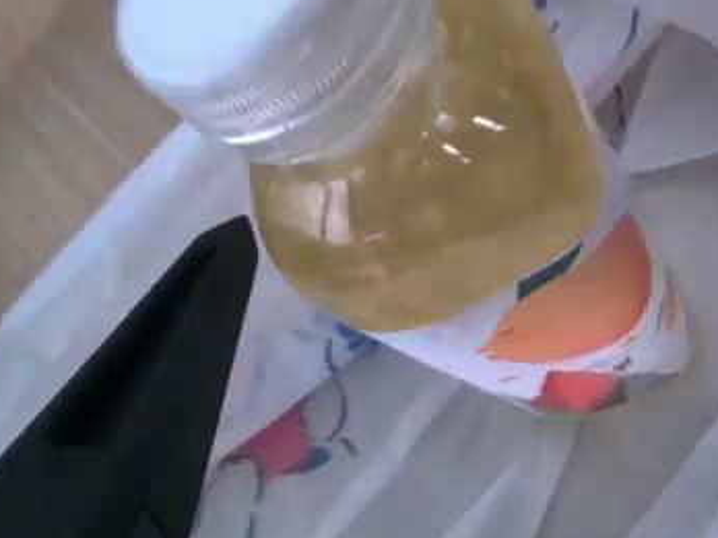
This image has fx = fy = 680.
Could you estimate how far the point at [374, 29] is from the camera?
A) 77 mm
B) 37 mm
Answer:
A
Which has more distance from the camera: the point at [95, 450] or the point at [710, 485]?
A) the point at [95, 450]
B) the point at [710, 485]
Answer:
B
Ranking the point at [203, 345] and the point at [102, 477] by distance from the camera, which comes out farther?
A) the point at [102, 477]
B) the point at [203, 345]
Answer:
B
What depth does the camera see the point at [646, 93] at?
A) 335 mm
B) 232 mm
C) 693 mm
D) 481 mm
Answer:
B
How much is the distance from the point at [374, 29] to the point at [95, 450]?
A) 9 mm
B) 17 mm
C) 56 mm
D) 31 mm
Answer:
C
Work out how far the point at [203, 345] is from the point at [601, 60].
A) 46 mm
B) 189 mm
C) 383 mm
D) 94 mm
Answer:
B
distance camera the point at [601, 60]
A) 22 mm
B) 106 mm
C) 231 mm
D) 49 mm
Answer:
C
